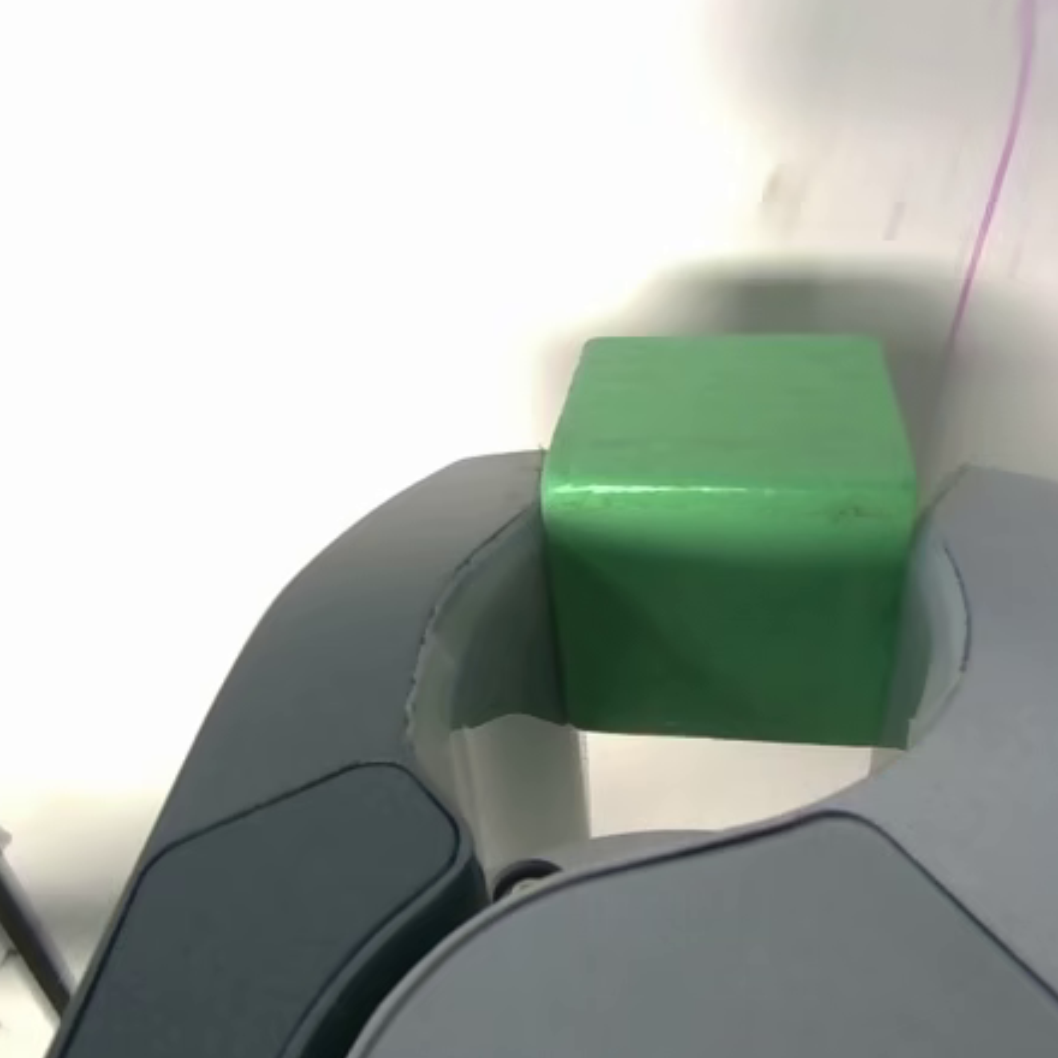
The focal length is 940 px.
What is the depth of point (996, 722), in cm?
6.8
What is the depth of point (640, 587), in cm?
10.5
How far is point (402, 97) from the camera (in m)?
0.166
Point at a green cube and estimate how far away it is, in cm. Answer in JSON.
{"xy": [732, 537], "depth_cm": 9.9}
